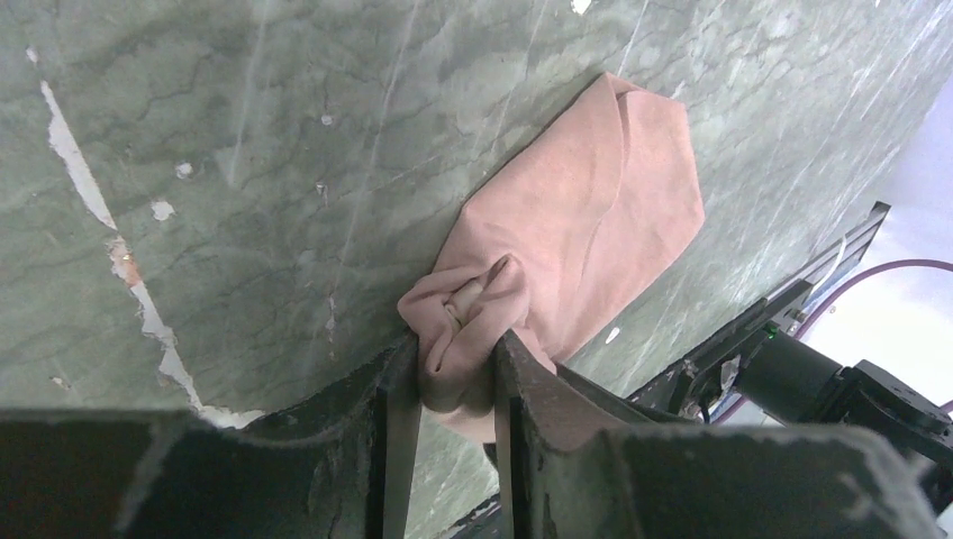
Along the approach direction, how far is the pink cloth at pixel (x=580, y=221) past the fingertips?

Approximately 0.034 meters.

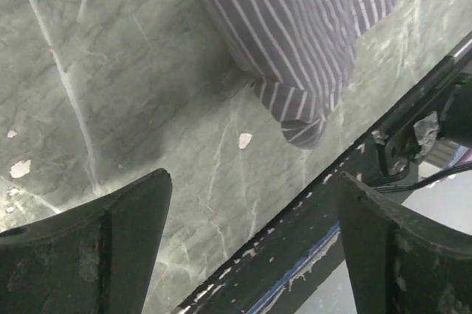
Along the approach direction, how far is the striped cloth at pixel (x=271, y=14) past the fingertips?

Approximately 0.047 meters.

